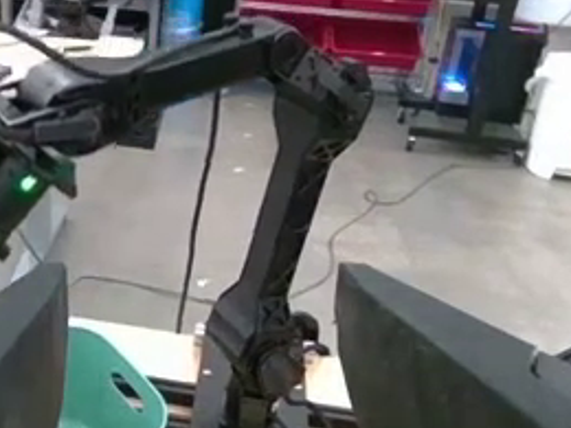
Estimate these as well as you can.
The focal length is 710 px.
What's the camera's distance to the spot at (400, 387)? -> That's 0.3 ft.
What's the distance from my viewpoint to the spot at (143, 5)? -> Close to 13.2 ft.
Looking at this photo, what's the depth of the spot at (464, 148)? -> Roughly 14.4 ft from the viewpoint.
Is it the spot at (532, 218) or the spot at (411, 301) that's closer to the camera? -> The spot at (411, 301) is nearer.
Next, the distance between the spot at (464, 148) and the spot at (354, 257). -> Straight line: 5.3 ft.
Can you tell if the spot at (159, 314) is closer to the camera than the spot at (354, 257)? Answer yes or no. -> Yes
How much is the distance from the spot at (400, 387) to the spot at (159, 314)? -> Somewhere around 8.0 ft.
